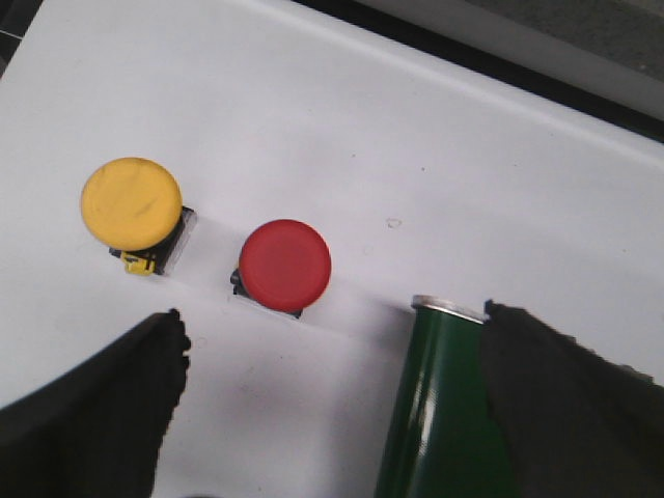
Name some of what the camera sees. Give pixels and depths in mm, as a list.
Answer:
- green belt [441, 405]: 217 mm
- red button [283, 265]: 211 mm
- yellow button [133, 202]: 206 mm
- white desk [435, 156]: 320 mm

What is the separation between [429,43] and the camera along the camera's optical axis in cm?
33.6

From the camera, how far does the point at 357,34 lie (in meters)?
0.330

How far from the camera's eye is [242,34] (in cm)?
31.5

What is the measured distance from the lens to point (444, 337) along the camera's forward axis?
22.3 centimetres

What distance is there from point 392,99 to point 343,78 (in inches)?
1.31

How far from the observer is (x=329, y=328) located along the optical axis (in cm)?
28.3

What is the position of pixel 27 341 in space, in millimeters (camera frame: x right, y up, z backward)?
(-150, -56, -253)

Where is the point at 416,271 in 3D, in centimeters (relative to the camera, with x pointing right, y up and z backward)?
(4.9, -2.5, -30.0)

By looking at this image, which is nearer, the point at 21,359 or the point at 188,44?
the point at 21,359

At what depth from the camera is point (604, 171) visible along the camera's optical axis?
1.121 feet

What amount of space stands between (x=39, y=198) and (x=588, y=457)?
0.277 meters

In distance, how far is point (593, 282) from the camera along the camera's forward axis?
12.66 inches

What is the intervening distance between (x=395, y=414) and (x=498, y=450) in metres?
0.045

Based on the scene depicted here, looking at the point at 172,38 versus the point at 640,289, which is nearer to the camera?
the point at 172,38

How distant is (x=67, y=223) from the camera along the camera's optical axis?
27.0 cm

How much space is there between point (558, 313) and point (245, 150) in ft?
0.695
